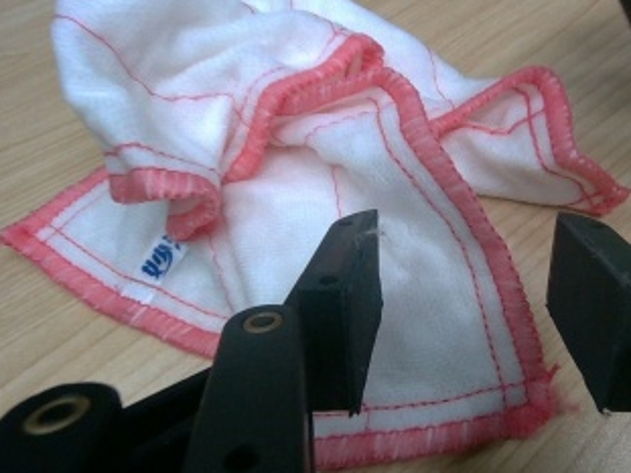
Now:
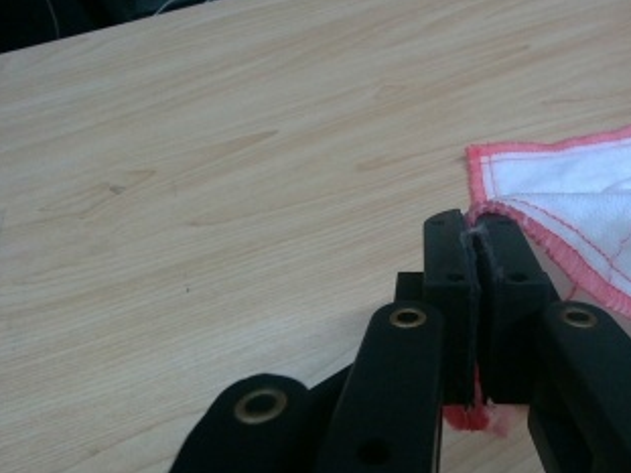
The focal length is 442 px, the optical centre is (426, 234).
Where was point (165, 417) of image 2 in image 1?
out of view
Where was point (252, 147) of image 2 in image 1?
out of view
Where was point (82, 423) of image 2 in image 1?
out of view
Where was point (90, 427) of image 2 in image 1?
out of view
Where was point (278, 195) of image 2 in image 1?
out of view
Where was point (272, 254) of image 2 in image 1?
out of view
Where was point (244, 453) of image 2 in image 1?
on the gripper
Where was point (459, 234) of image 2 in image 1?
on the gripper
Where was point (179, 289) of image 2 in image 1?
out of view
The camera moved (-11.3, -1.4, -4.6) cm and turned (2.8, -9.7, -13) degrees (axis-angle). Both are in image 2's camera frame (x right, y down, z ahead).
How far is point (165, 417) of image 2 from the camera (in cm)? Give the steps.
In image 1: out of view, so can't triangulate
Depth by eye ≈ 16.9 cm
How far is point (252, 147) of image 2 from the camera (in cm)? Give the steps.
In image 1: out of view, so can't triangulate
Depth by eye ≈ 25.8 cm
